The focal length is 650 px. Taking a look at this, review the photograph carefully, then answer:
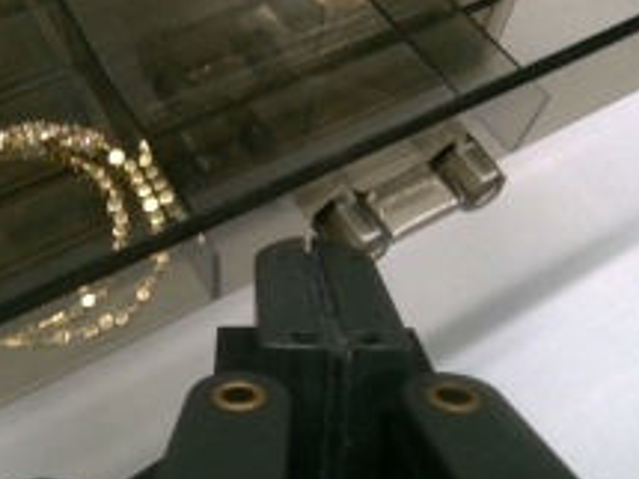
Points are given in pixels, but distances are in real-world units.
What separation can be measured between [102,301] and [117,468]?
89mm

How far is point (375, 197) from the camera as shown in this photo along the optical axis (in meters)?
0.112

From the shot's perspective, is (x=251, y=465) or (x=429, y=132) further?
(x=429, y=132)

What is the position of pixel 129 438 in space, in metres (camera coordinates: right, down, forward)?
(-0.051, 0.053, 0.165)

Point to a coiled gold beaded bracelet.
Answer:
(10, 212)

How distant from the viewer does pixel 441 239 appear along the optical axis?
212 millimetres

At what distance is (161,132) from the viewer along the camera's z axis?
0.579 ft

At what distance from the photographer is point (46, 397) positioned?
16.8 centimetres

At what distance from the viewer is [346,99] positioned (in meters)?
0.218

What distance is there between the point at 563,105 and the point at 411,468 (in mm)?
92

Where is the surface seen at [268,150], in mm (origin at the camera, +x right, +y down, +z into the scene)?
(-17, -29, 213)

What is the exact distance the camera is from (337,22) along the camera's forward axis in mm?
189

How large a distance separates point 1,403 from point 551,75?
10.9 centimetres

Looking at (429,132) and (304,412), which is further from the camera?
(429,132)

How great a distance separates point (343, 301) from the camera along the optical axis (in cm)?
8.8

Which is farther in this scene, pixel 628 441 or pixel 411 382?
pixel 628 441

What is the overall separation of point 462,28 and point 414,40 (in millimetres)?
20

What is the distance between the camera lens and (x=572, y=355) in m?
0.196
